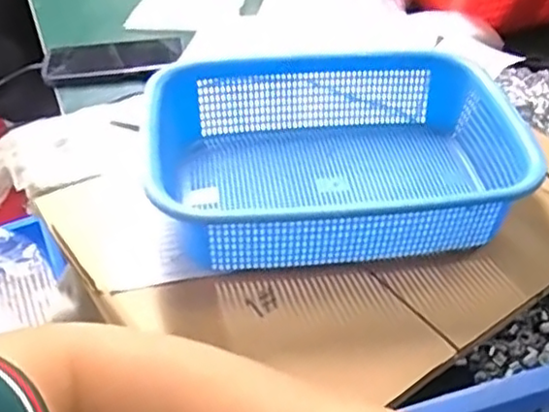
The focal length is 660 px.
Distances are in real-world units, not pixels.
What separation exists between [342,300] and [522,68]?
17.71 inches

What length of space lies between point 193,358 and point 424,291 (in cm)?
22.0

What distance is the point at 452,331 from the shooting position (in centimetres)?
44.7

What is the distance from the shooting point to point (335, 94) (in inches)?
23.56

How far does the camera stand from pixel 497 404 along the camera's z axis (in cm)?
35.1

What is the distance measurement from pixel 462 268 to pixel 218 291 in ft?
0.601

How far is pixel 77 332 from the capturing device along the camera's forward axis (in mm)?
321

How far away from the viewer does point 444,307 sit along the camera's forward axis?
1.522 feet

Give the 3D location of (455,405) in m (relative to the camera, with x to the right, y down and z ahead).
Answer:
(0.099, 0.109, 0.351)

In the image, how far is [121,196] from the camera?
69.5cm

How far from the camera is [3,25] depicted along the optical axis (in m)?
1.393

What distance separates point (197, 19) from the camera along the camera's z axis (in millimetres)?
1028

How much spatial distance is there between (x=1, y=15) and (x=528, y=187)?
1.225 m

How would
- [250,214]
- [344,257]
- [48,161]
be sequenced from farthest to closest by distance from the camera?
1. [48,161]
2. [344,257]
3. [250,214]

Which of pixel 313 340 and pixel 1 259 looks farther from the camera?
pixel 1 259

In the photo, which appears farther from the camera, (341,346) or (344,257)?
(344,257)

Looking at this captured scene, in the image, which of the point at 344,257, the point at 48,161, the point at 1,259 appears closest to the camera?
the point at 344,257

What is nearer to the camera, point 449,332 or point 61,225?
point 449,332

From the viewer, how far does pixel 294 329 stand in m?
0.450

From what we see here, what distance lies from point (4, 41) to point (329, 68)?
3.407ft

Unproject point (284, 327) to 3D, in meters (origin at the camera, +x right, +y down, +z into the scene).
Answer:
(0.007, 0.083, 0.453)

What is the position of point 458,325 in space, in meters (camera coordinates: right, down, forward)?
(0.128, 0.084, 0.451)

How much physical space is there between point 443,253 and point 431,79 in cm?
17.5
